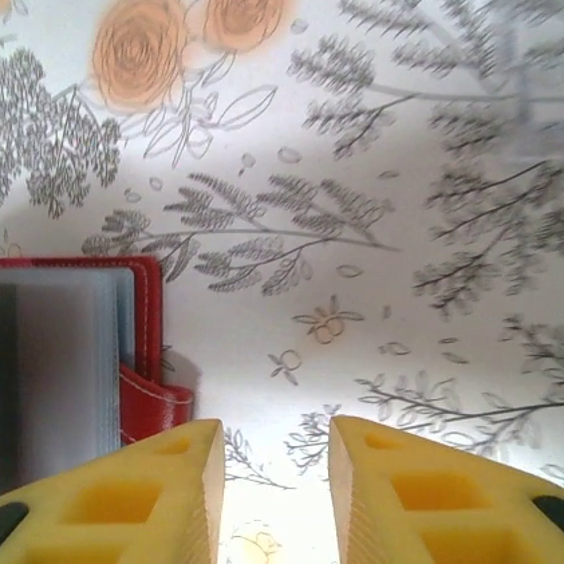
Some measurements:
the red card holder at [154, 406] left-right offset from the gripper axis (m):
0.035 left
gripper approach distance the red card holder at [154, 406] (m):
0.052
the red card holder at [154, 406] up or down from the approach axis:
down
